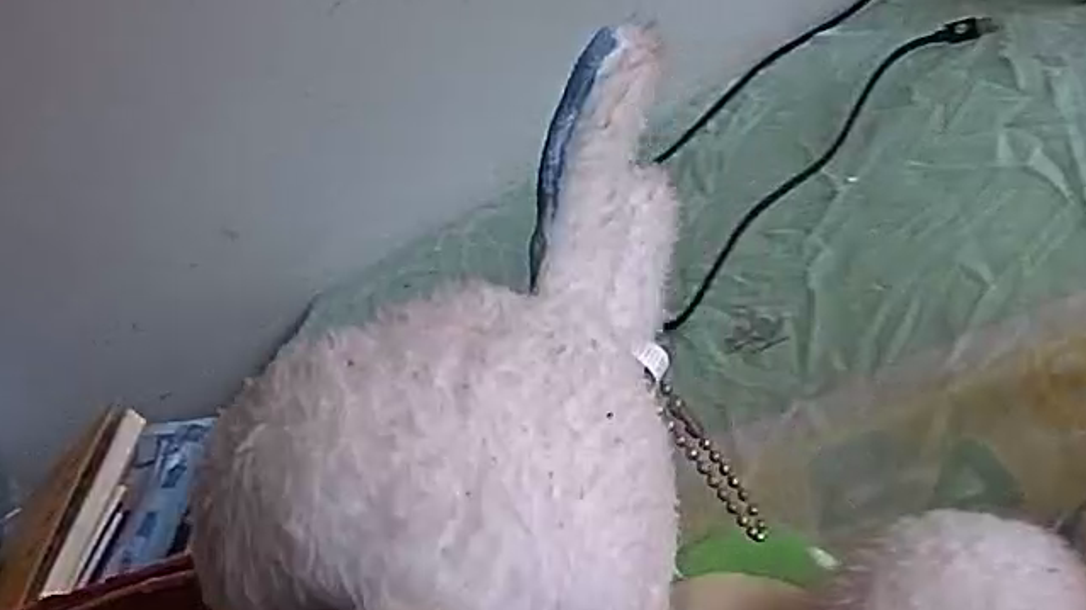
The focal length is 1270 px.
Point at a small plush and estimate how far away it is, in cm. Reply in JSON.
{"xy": [454, 473], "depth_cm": 13.7}
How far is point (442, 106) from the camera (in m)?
0.79
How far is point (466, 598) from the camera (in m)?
0.13
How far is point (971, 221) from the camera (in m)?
0.47
